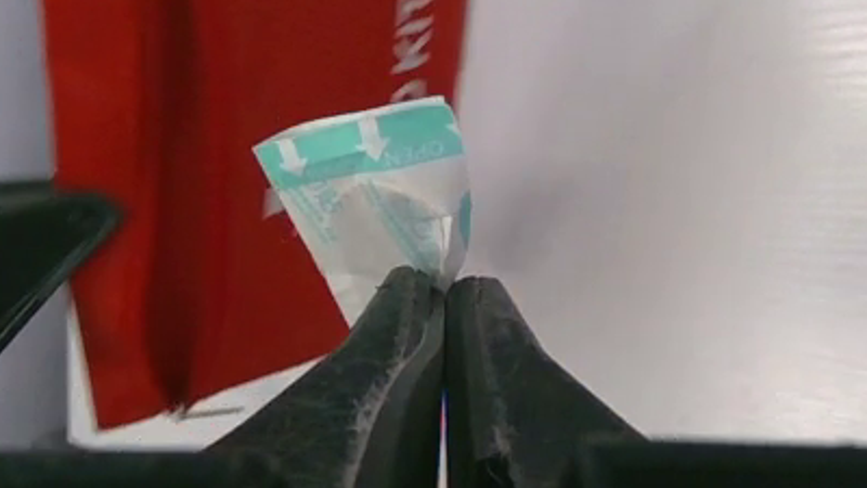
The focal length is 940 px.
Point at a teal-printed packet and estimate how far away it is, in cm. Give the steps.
Location: (365, 168)
Edges: (299, 235), (464, 168)
Apparent size = sqrt((464 - 299)^2 + (235 - 168)^2) = 178 px
Physical size: about 2.7 cm
Distance from the camera = focal length * physical size / apparent size = 940 * 2.7 / 178 = 14.3 cm
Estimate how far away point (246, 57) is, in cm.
25.3
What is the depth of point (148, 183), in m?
0.270
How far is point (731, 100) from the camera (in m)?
0.344
